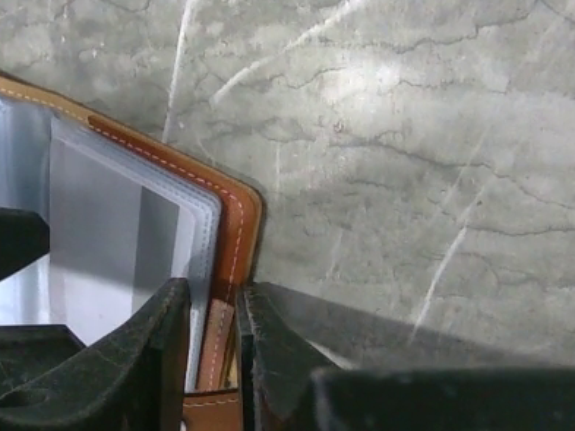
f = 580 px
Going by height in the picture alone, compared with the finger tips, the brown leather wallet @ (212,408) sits lower.
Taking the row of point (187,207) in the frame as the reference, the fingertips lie below it.
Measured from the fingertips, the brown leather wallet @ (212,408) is 4.0 cm away.
